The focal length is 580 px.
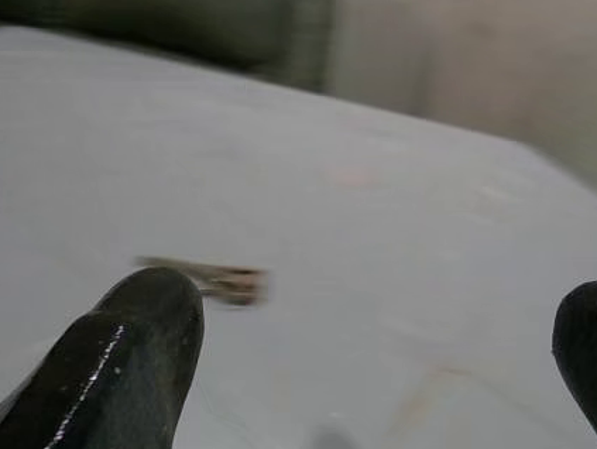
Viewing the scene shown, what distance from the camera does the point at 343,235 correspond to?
0.353 m

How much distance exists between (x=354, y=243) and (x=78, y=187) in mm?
158

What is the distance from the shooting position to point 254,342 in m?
0.220

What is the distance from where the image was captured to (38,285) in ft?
0.737

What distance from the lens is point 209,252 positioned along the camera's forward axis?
11.16 inches

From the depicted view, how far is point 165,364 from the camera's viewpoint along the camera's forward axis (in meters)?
0.084

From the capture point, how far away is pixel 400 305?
0.909ft

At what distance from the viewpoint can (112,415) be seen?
0.066 meters

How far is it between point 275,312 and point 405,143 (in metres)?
0.491

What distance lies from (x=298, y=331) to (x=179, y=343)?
0.483 ft

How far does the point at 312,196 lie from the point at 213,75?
39.9 centimetres

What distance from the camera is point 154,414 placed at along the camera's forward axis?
0.080 metres

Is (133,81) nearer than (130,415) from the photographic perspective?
No

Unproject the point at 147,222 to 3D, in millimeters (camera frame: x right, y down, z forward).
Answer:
(-77, -1, 301)

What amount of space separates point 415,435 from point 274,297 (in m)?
0.091

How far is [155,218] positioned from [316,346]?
127mm

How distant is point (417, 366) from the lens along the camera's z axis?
0.229 meters

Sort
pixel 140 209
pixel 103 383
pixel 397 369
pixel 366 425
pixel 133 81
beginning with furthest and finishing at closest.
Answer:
pixel 133 81 > pixel 140 209 > pixel 397 369 > pixel 366 425 > pixel 103 383

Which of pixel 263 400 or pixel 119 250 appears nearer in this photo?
pixel 263 400

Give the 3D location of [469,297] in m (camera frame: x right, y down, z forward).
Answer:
(0.093, 0.039, 0.305)

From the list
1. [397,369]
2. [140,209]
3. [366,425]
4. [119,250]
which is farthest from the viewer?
[140,209]

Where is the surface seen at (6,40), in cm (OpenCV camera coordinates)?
(-33.3, -21.0, 69.3)

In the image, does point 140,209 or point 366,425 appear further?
point 140,209
